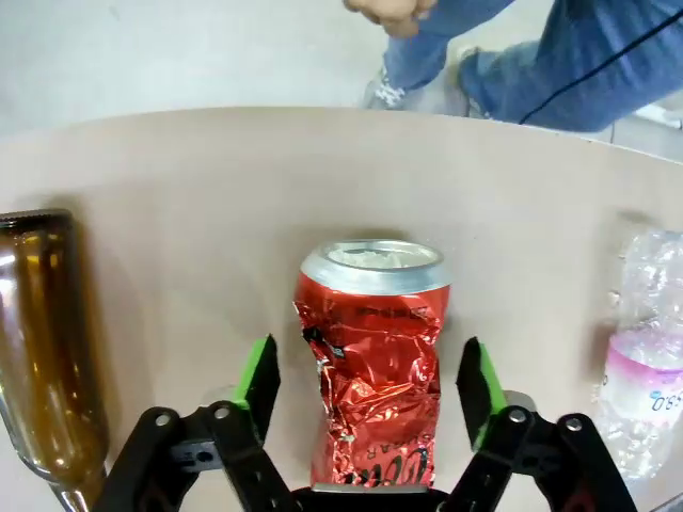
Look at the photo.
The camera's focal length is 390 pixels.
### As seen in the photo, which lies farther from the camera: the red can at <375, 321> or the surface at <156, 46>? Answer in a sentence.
From the camera's viewpoint, the farther of the red can at <375, 321> and the surface at <156, 46> is the surface at <156, 46>.

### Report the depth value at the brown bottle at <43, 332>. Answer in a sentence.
In this image, the depth of the brown bottle at <43, 332> is roughly 0.116 meters.

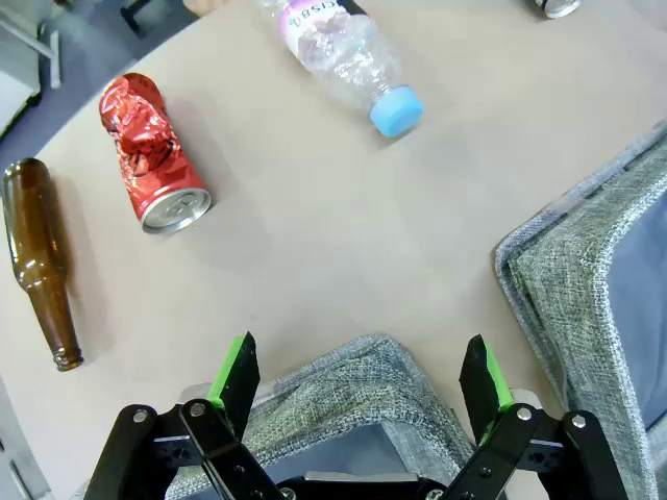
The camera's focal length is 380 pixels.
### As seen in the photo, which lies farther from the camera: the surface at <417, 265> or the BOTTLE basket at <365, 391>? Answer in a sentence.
From the camera's viewpoint, the farther of the surface at <417, 265> and the BOTTLE basket at <365, 391> is the surface at <417, 265>.

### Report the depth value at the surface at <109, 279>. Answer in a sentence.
In this image, the depth of the surface at <109, 279> is roughly 0.274 meters.

